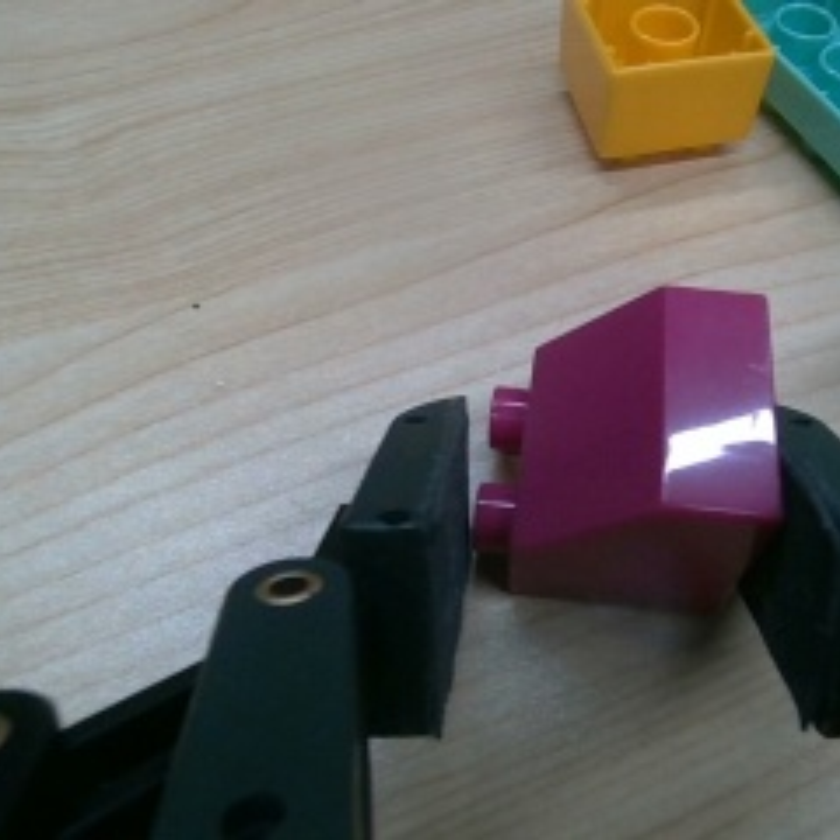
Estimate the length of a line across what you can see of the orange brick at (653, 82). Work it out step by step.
Actual span ≈ 3.9 cm
Opposite edges: (565, 82), (764, 82)
Span in pixels = 764 - 565 = 199 px
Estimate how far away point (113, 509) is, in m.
0.111
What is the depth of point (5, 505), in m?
0.111
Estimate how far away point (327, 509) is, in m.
0.113
